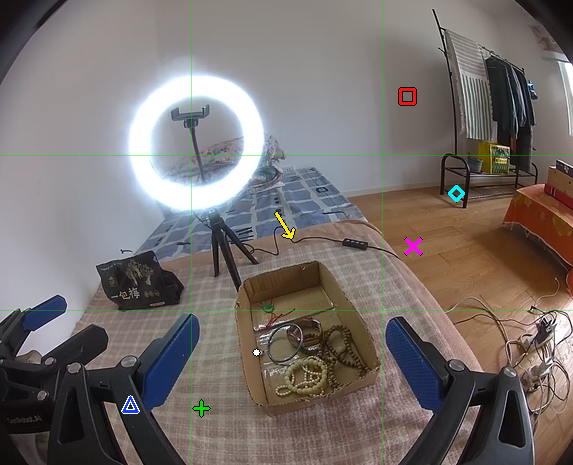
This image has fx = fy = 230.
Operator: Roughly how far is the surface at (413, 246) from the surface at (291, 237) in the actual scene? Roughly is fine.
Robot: 759 millimetres.
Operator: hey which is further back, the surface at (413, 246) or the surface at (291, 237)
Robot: The surface at (413, 246).
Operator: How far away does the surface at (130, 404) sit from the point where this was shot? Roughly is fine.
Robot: 39 millimetres.
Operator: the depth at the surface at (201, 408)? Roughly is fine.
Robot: 249 millimetres.
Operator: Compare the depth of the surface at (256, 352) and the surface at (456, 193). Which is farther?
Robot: The surface at (456, 193).
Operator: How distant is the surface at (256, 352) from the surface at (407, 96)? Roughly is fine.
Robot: 2046 millimetres.
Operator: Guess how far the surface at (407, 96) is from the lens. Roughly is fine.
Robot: 1438 millimetres.
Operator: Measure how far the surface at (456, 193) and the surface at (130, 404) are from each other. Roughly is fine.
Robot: 2209 millimetres.
